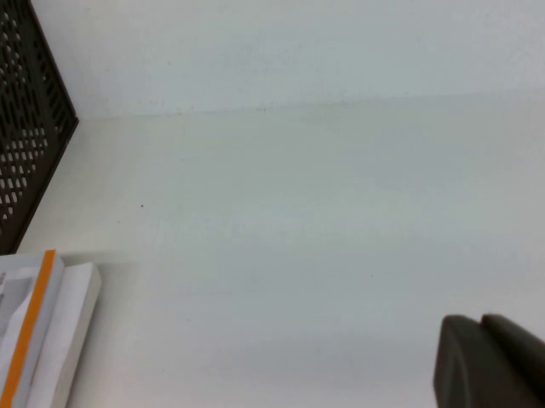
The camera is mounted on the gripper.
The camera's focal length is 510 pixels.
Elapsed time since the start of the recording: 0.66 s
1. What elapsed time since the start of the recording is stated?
0.66 s
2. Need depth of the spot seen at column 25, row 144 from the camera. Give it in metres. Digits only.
0.479
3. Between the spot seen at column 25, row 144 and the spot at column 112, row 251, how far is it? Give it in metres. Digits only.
0.141
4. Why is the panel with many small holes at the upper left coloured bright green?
The panel with small holes is not green; it is black.
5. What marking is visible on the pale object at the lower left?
An orange stripe runs along the pale object.
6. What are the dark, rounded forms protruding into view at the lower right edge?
The gripper's fingers
